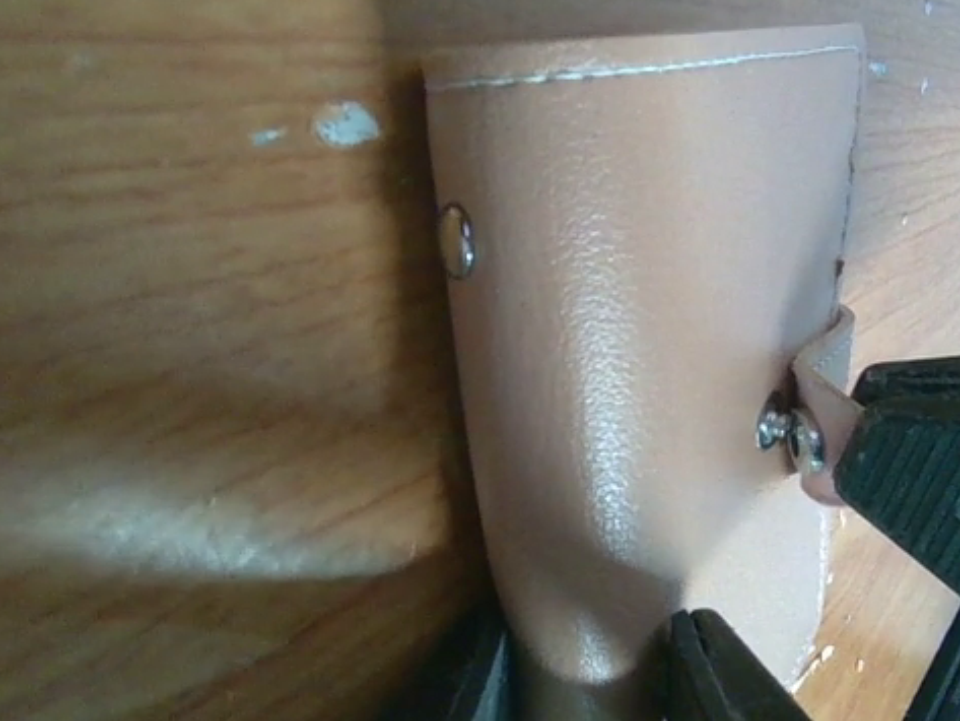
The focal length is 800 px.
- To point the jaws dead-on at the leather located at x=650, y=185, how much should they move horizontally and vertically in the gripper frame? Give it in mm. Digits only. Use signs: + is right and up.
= 6, 55
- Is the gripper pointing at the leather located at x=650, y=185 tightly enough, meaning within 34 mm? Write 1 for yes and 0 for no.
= 0
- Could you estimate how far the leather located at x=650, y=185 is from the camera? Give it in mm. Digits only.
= 81
